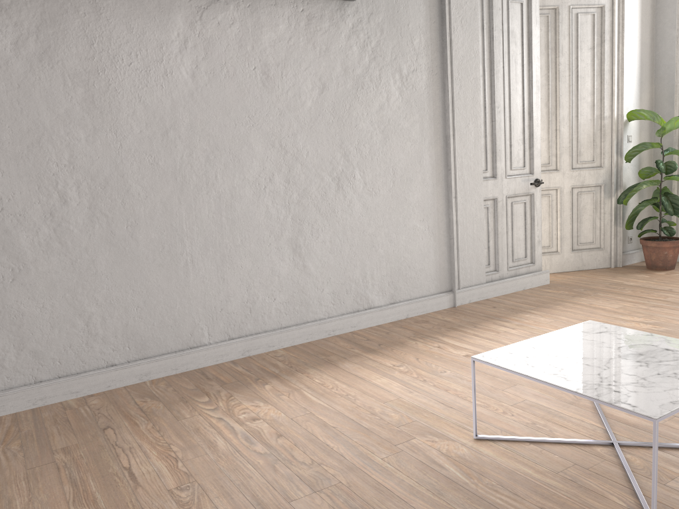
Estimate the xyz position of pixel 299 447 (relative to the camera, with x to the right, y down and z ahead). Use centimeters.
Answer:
(-19, 87, 273)

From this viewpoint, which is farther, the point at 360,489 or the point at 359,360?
the point at 359,360

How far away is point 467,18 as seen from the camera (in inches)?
192

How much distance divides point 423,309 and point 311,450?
2.41 meters

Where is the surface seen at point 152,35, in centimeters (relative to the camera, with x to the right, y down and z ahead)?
(-114, -137, 359)

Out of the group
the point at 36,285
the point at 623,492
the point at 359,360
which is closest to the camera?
the point at 623,492

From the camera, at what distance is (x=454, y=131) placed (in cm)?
492

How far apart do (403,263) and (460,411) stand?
1939mm

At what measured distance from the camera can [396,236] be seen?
15.5 ft

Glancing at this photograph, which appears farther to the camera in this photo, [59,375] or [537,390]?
[59,375]

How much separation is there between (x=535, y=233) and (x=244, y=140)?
10.0 ft

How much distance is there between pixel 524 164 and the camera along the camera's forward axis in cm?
547

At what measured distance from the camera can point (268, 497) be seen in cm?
233

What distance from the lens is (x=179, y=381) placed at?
12.2 ft

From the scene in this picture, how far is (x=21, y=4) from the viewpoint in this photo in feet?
10.5

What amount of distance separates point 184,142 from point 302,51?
1.09 metres

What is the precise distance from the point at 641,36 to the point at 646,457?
17.1 feet

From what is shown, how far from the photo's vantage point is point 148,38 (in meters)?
3.57

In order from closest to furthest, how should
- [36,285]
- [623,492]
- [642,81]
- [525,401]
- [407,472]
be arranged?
1. [623,492]
2. [407,472]
3. [525,401]
4. [36,285]
5. [642,81]

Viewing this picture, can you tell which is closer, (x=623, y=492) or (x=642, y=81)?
(x=623, y=492)

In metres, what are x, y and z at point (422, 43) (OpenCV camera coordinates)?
(0.66, -1.72, 4.66)

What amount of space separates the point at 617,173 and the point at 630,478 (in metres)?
4.61

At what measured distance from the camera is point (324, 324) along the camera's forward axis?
4413 millimetres
